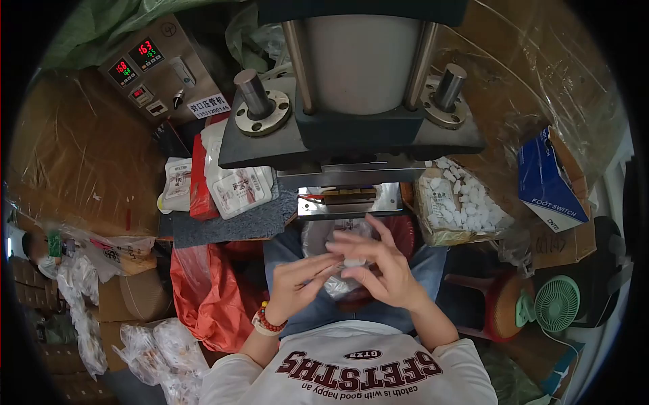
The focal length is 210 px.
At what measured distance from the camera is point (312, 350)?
0.285 meters

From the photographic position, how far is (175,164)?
46.0cm

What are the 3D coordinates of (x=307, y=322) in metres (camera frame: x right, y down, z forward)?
(-0.038, 0.293, 0.481)

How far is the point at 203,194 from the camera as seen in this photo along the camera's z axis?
0.416m

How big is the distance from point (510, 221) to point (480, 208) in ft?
0.260

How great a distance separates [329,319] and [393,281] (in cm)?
36.1

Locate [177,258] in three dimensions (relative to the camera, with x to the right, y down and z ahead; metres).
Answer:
(-0.538, 0.184, 0.623)

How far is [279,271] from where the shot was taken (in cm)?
26.8

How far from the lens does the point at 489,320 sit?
1.744ft

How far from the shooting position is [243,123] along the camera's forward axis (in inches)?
6.69

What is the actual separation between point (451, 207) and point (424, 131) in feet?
0.973

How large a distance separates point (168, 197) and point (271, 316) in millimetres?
396

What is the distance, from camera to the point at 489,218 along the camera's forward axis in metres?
0.331

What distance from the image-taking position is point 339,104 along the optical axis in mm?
123

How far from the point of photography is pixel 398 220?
66.5 cm

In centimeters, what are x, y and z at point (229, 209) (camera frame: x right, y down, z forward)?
(-21.0, 0.0, 43.8)
